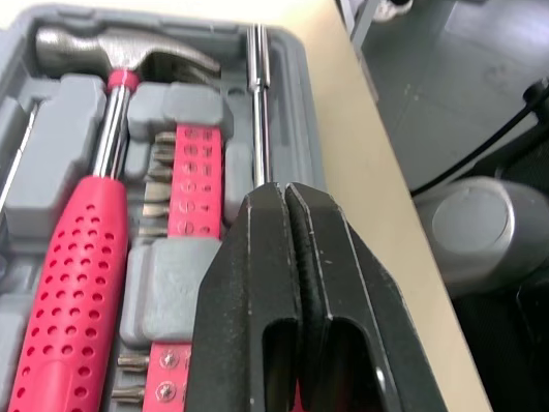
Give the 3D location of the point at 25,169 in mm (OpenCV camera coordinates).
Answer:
(-79, -12, 125)

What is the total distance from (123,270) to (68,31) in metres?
0.107

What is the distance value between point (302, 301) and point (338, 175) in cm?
11.6

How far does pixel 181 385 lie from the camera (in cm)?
9.6

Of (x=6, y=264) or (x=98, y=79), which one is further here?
(x=98, y=79)

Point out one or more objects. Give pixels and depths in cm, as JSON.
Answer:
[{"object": "long driver", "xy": [258, 101], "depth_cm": 15.7}, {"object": "pink dotted handle", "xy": [65, 320], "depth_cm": 9.9}]

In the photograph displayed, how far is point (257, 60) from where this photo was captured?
0.167m

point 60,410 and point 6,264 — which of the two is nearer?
point 60,410

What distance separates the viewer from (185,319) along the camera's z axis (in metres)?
0.104

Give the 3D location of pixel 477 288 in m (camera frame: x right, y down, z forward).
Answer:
(0.158, 0.064, 0.317)

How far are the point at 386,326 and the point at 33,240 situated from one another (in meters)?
0.110

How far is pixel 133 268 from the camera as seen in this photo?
4.48 inches

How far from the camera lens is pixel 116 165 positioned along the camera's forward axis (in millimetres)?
136

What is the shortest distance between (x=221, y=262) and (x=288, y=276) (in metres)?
0.015

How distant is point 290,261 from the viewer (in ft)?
0.216

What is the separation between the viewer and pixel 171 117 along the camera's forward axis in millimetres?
145

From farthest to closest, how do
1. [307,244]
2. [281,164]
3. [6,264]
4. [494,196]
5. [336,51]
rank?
[494,196] → [336,51] → [281,164] → [6,264] → [307,244]

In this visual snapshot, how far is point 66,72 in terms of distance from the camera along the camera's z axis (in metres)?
0.161
